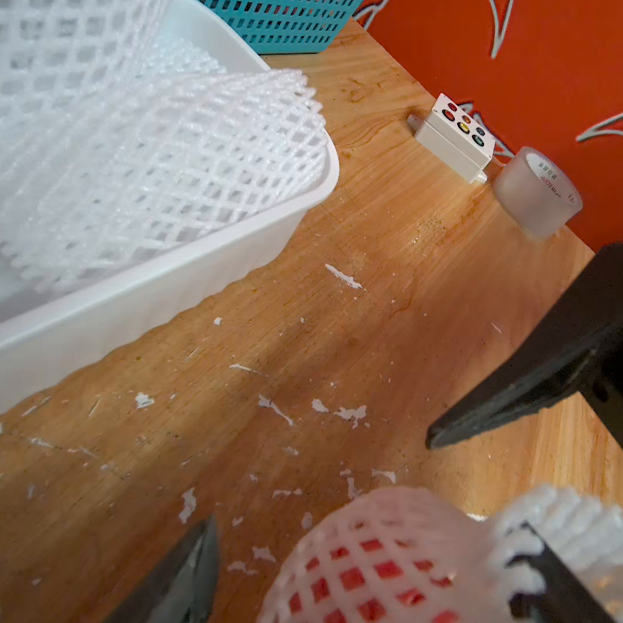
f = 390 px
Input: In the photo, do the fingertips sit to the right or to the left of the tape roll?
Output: Left.
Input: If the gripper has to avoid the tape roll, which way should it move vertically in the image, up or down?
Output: Down.
